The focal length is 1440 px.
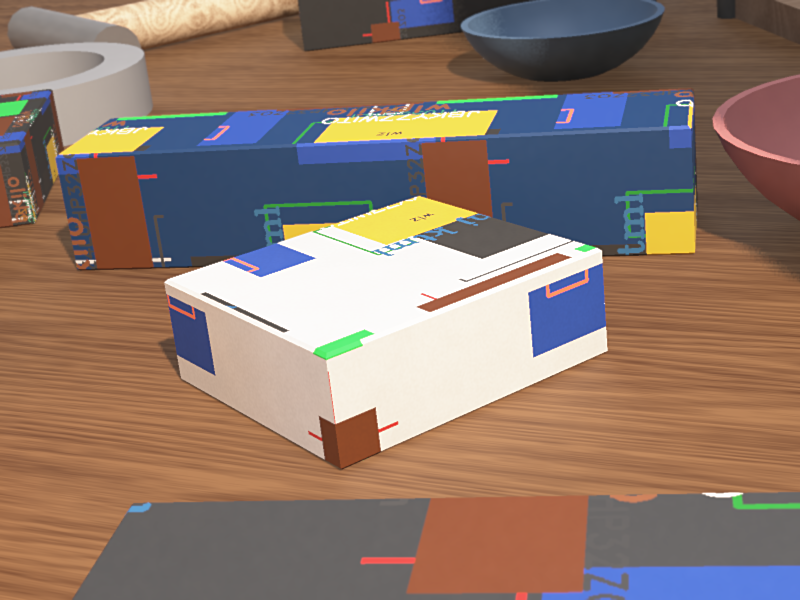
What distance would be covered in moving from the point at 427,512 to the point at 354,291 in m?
0.116

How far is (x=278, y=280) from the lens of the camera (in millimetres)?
345

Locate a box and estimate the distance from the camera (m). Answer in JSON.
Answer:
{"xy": [380, 159], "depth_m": 0.417}

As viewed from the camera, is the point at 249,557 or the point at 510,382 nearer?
the point at 249,557

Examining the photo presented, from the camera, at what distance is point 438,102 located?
1.474 feet

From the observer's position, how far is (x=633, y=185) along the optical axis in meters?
0.404

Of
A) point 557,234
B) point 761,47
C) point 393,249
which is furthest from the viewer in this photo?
point 761,47

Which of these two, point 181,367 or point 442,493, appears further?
point 181,367

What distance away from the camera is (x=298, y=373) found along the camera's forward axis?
1.023ft

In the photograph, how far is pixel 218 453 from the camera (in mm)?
324

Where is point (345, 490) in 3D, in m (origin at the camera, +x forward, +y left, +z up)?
(0.302, 0.011, -0.040)

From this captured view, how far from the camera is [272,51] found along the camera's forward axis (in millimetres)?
744

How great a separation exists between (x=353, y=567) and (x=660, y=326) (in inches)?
6.82

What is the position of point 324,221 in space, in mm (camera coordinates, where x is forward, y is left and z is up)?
(428, 22, 23)

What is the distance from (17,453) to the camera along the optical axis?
0.335 m

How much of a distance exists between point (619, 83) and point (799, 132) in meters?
0.165

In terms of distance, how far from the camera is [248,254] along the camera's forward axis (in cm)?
36.4

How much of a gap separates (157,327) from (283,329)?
0.094 metres

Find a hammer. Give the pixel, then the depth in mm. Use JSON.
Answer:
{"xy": [144, 22], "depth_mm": 766}
